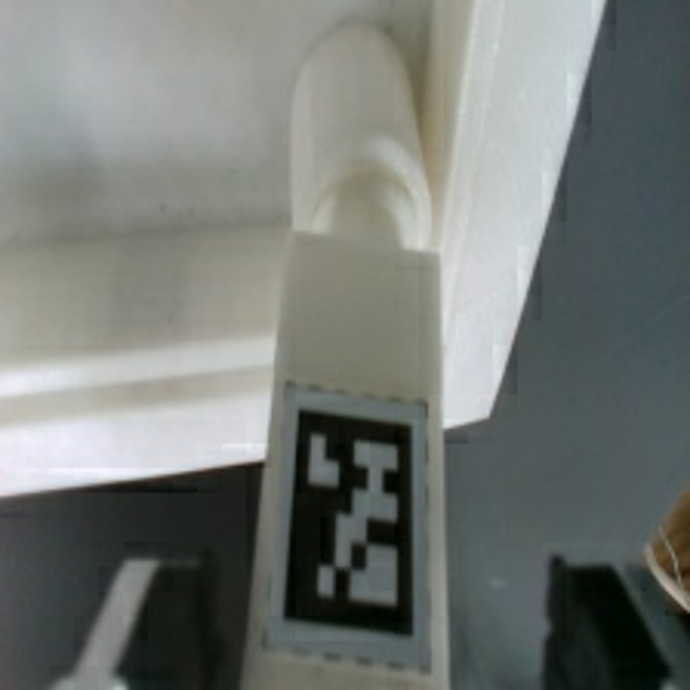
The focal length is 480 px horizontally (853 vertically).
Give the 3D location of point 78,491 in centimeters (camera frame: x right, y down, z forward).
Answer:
(-11.5, 3.6, 20.7)

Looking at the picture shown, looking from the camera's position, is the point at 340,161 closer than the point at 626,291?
Yes

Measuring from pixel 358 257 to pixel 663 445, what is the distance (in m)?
0.217

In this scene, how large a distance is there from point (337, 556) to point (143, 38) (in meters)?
0.085

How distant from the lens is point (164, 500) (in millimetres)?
217

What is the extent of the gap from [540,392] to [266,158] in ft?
0.443

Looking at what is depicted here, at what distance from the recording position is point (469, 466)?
0.232 metres

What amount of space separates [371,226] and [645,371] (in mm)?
165

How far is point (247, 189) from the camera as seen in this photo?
141 mm

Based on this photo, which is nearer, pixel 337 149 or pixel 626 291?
pixel 337 149

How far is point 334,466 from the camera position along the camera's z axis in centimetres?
8.6

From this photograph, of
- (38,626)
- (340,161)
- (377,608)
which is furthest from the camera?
(38,626)

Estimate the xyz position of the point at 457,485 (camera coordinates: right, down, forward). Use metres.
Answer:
(0.053, 0.040, 0.239)

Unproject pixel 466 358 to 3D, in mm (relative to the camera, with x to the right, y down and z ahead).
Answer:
(34, 3, 144)

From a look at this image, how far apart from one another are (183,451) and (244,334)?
0.032 metres

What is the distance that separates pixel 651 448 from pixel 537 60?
19.3 cm

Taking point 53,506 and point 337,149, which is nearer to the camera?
point 337,149

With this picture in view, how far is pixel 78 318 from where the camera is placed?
0.436 feet

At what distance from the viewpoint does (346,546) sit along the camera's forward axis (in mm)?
82

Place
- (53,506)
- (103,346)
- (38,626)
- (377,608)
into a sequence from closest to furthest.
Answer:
(377,608) → (103,346) → (53,506) → (38,626)

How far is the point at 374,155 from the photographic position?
109 millimetres

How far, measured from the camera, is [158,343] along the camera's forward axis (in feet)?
0.433

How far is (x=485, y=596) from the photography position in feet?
1.008
